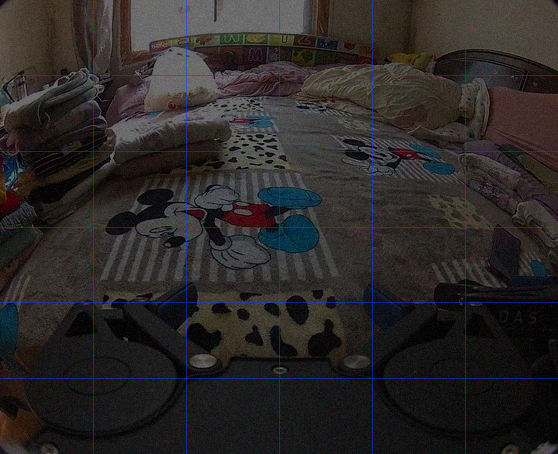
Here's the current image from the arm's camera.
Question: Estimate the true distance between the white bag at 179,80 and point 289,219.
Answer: 1085 mm

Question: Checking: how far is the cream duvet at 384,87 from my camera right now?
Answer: 970 mm

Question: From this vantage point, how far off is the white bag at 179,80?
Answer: 1075 mm

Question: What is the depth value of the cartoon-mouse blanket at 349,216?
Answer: 441 mm

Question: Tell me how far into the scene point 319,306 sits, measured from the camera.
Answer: 299 mm

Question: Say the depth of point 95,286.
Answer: 283 mm

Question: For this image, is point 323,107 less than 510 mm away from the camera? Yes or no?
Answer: no

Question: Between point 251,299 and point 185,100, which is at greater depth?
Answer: point 185,100

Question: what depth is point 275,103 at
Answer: 1169 mm

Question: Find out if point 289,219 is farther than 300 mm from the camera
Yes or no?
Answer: yes

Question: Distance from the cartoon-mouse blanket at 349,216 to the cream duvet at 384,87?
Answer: 865 mm

